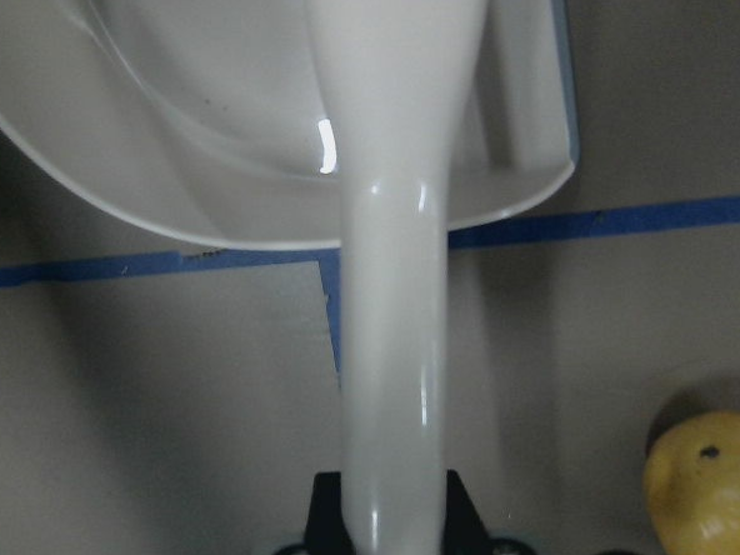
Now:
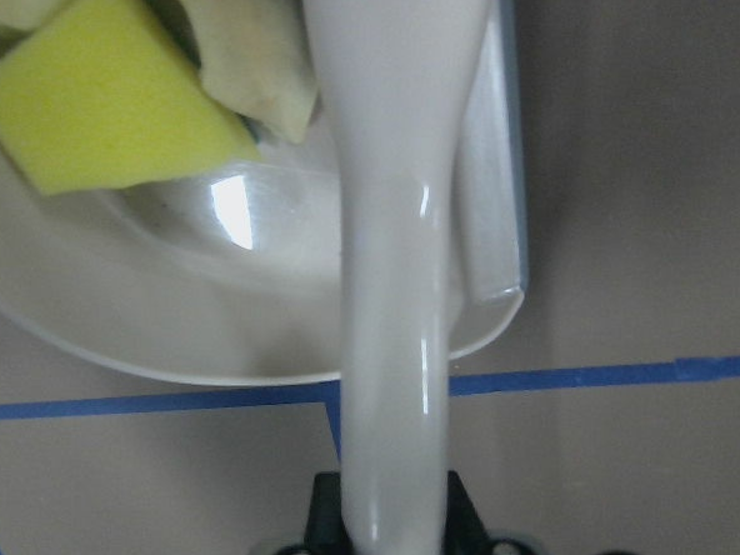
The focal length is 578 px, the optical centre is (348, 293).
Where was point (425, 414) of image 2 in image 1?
moved
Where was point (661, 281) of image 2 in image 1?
out of view
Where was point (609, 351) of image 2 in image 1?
out of view
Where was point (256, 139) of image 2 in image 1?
hidden
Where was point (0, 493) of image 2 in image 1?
out of view
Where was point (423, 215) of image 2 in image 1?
moved
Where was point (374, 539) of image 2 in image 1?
moved
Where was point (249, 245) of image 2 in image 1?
out of view
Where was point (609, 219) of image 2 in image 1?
out of view
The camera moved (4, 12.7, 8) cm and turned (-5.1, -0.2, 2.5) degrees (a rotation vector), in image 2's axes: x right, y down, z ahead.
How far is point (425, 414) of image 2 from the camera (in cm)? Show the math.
Match in image 1: it moved, so can't triangulate
Estimated depth ≈ 12.3 cm
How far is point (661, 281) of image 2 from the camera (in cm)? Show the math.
Match in image 1: out of view, so can't triangulate
Estimated depth ≈ 20.5 cm
